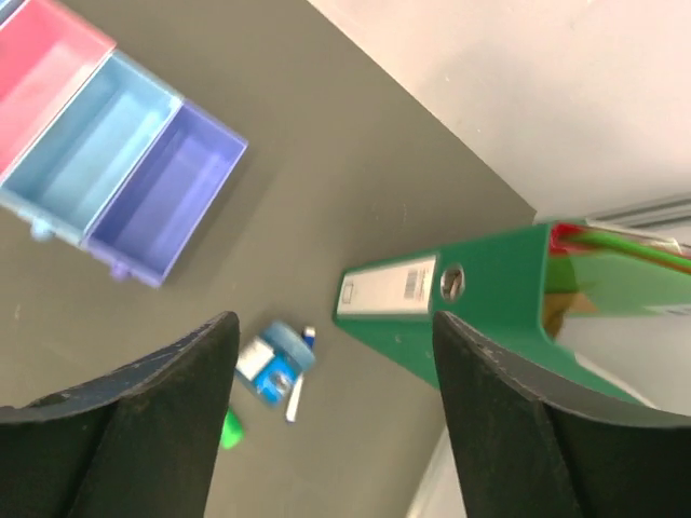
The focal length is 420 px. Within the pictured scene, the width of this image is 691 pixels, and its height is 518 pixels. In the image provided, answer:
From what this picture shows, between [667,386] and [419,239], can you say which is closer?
[667,386]

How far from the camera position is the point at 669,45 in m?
0.407

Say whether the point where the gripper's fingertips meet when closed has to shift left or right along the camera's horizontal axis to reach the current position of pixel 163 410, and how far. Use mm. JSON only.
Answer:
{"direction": "left", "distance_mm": 33}

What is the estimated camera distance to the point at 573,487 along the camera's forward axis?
2.43 inches

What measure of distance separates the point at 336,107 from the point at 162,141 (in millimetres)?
238

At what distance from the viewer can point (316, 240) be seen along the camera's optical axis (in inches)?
21.12

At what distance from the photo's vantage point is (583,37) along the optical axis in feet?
1.434

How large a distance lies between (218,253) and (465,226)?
0.364 metres

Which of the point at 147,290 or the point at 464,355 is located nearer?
the point at 464,355

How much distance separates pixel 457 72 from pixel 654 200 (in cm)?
31.9

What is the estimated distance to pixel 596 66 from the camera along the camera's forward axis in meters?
0.456

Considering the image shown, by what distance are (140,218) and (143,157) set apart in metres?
0.080

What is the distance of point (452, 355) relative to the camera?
122 millimetres

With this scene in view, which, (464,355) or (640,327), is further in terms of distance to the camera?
(640,327)

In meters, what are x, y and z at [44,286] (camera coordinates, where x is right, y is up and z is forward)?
(-0.296, -0.023, 0.411)

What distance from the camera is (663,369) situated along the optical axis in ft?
1.487

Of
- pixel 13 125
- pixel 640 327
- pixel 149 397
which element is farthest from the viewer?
pixel 640 327

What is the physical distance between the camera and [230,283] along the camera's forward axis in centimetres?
48.6

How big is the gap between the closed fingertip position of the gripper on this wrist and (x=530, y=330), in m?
0.155

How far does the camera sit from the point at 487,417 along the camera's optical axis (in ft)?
0.309

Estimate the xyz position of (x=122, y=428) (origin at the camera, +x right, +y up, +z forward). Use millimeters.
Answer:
(-37, -28, 70)

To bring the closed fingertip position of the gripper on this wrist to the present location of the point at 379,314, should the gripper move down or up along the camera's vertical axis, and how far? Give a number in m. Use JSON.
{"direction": "down", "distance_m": 0.031}

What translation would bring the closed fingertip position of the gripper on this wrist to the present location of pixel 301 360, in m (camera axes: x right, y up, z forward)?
(-0.043, -0.085, 0.302)

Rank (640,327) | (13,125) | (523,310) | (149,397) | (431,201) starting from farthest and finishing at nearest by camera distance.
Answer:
1. (431,201)
2. (640,327)
3. (13,125)
4. (523,310)
5. (149,397)

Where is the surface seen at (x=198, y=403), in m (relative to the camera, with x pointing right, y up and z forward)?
(-0.037, -0.035, 0.106)

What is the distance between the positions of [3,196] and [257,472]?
0.368 metres

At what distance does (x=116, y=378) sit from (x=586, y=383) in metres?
0.288
